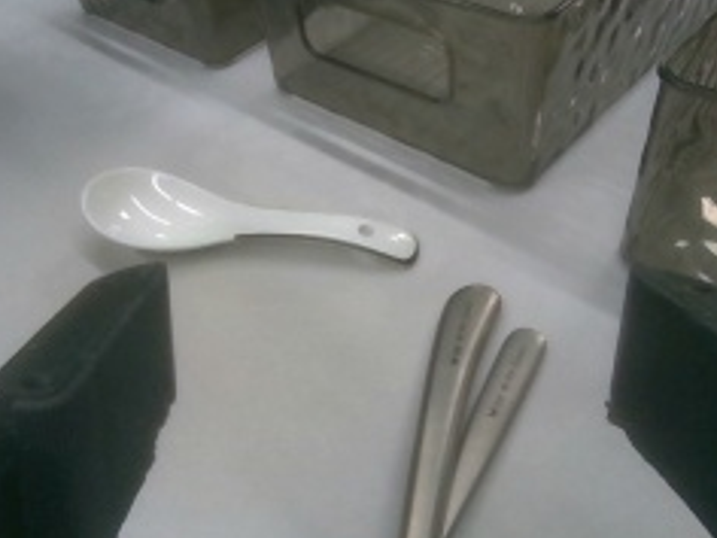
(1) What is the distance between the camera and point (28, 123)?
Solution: 34.3 centimeters
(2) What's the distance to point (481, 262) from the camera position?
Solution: 25.0 centimeters
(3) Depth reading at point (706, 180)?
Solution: 19.8 centimeters
